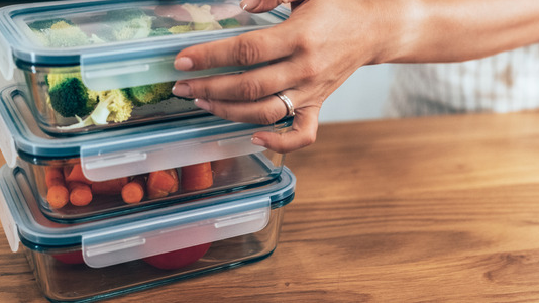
Measured point to point, the stack of food containers at pixel (x=128, y=144) and the red tomato at pixel (x=178, y=257) are 10.1 cm apart.
A straight line from point (x=168, y=51) to the striped apron at pixel (x=510, y=71) would be 57.6 cm long.
From the clear plastic lid at pixel (x=122, y=35) to the green broccoli at pixel (x=106, y=109) it is 5.1 cm.
By my estimate, the striped apron at pixel (x=510, y=71) is 102.3 cm from the camera.
Measured in 3D, the distance from the broccoli floret at pixel (x=62, y=34) to point (x=76, y=70) is 4.9 cm.
From where the picture was taken, the green broccoli at pixel (x=106, y=109) is about 56.5 cm away.
Relative to the camera, the red tomato at pixel (x=178, y=257) sits at a depth of 61.6 cm.
